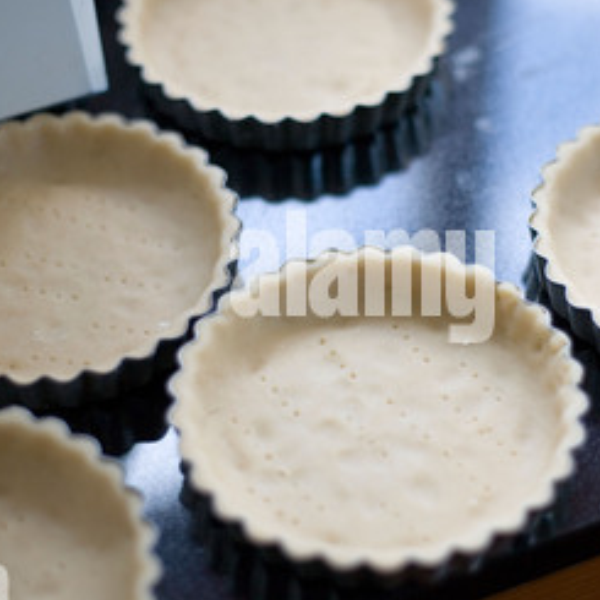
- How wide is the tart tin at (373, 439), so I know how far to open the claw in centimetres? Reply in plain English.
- I'd say 12.2 cm.
